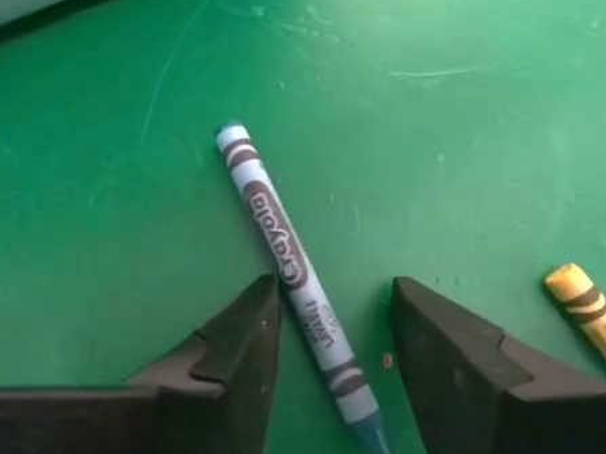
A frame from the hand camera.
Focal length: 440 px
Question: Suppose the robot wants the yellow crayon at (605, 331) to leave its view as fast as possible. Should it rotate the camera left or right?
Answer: left

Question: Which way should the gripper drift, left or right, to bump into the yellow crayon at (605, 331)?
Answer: right

